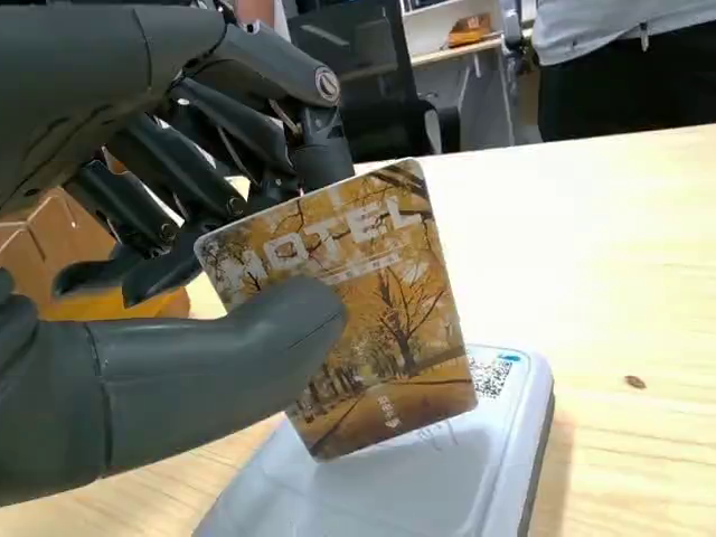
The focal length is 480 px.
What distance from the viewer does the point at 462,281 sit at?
299 mm

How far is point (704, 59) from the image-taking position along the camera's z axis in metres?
0.605

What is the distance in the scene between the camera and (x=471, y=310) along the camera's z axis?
10.60 inches

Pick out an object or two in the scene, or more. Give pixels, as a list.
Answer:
- flat white-grey sensor (423, 482)
- hotel card (366, 303)

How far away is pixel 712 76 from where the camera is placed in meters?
0.610

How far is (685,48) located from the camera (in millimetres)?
608
